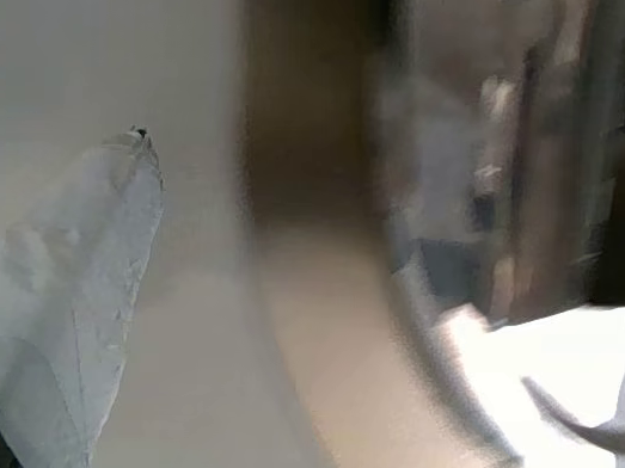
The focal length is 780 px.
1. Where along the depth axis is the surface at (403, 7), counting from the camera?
16.7 cm
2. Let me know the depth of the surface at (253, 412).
16.2 cm
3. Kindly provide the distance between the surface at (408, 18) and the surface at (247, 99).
4.2 cm
